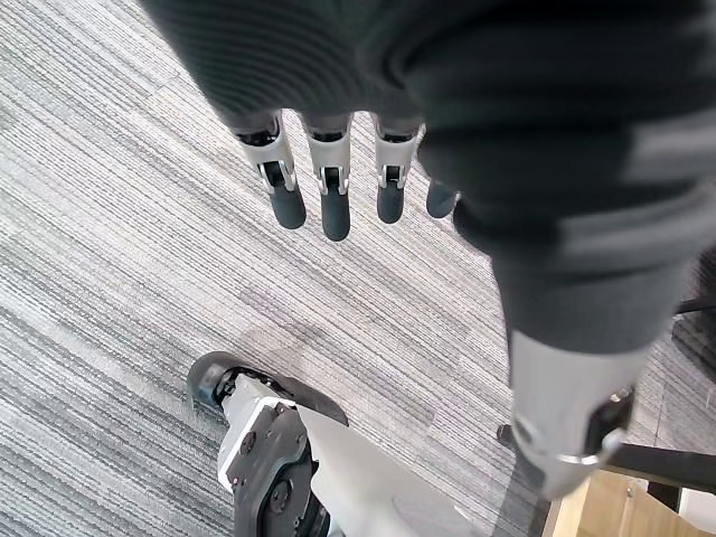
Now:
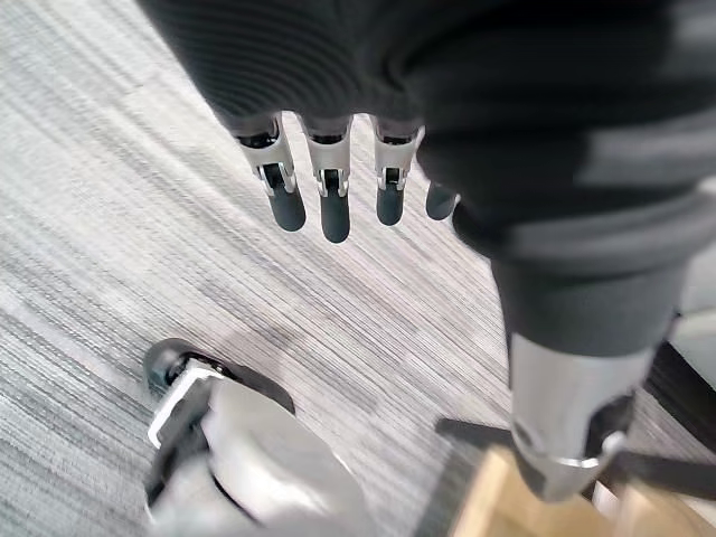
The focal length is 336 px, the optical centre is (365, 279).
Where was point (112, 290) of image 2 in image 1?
[149, 303]
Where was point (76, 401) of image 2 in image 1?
[119, 425]
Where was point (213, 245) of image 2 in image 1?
[249, 250]
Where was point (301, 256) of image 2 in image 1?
[340, 257]
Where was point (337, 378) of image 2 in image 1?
[388, 386]
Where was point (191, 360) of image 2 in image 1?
[240, 376]
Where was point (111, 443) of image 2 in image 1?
[158, 469]
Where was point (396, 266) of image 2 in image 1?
[441, 261]
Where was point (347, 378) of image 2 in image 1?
[399, 385]
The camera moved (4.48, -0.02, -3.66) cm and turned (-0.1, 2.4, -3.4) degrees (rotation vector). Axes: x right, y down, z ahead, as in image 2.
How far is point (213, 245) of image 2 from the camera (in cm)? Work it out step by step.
In image 1: (249, 250)
Lens distortion: small
Without the rotation = (249, 250) rotated by (0.1, -2.4, 3.4) degrees = (235, 242)
Parallax in x = 235 - 213 = 22 px
Pixels from centre = 235 - 365 = -130 px
Depth = (focal length · move right - pixels from centre · move ahead) / parallax = (336 · 4.48 - (-130) · (-3.66)) / 22 = (1505.28 - 475.8) / 22 = 1029.48 / 22 = 46.8 cm
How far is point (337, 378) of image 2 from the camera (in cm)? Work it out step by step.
In image 1: (388, 386)
Lens distortion: small
Without the rotation = (388, 386) rotated by (0.1, -2.4, 3.4) degrees = (368, 386)
Parallax in x = 368 - 337 = 31 px
Pixels from centre = 368 - 365 = 3 px
Depth = (focal length · move right - pixels from centre · move ahead) / parallax = (336 · 4.48 - 3 · (-3.66)) / 31 = (1505.28 - (-10.98)) / 31 = 1516.26 / 31 = 48.9 cm
